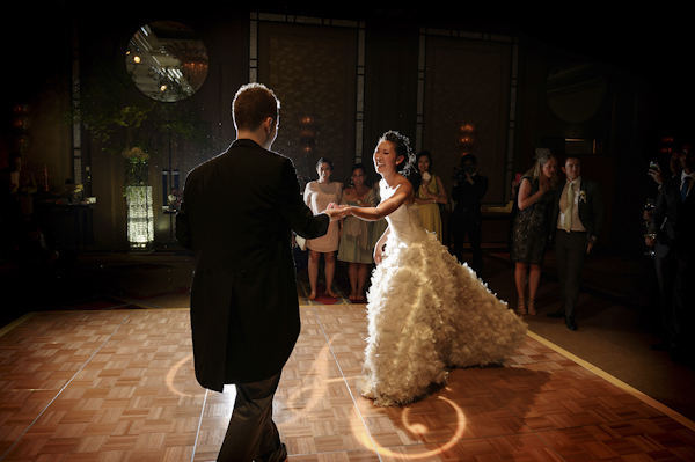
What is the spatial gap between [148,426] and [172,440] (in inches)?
7.9

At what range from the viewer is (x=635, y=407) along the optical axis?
266 cm

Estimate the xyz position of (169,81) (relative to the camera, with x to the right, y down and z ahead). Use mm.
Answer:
(-2927, -2460, 7691)

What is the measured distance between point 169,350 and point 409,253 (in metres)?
1.92

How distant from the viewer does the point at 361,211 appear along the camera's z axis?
2588 millimetres

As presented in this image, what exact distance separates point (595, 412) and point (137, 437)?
2.41 metres

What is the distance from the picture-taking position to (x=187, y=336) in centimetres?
369

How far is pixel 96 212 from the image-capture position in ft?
25.5

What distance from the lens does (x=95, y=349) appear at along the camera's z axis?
11.1 feet

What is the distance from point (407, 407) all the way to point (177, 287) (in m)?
3.62

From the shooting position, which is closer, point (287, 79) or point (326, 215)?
point (326, 215)

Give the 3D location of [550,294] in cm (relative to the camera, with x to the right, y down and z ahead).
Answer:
(233, 73, 536)

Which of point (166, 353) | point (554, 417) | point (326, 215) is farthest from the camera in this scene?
point (166, 353)

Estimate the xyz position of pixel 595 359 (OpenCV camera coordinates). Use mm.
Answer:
(1815, 939, 3412)

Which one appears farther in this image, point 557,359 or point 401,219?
point 557,359

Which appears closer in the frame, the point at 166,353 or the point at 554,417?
the point at 554,417

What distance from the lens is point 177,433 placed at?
2.29 meters

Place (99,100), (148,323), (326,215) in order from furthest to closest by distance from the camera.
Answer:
1. (99,100)
2. (148,323)
3. (326,215)

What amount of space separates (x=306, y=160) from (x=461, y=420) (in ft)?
20.9

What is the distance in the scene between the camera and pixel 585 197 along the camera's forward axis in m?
3.99

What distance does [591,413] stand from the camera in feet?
8.42

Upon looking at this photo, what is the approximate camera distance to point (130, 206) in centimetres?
725

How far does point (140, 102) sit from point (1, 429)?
5.98 metres
